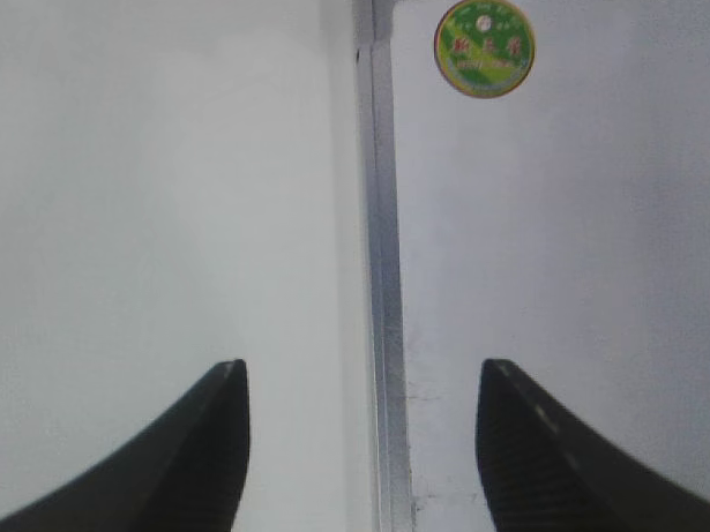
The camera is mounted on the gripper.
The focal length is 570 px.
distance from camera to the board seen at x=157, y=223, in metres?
0.293 m
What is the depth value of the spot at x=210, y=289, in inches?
11.6 in
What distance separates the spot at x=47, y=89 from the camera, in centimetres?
29.1 cm
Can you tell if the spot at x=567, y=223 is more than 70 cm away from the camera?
no
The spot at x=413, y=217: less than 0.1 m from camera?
no
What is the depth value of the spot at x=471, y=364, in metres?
0.291 m
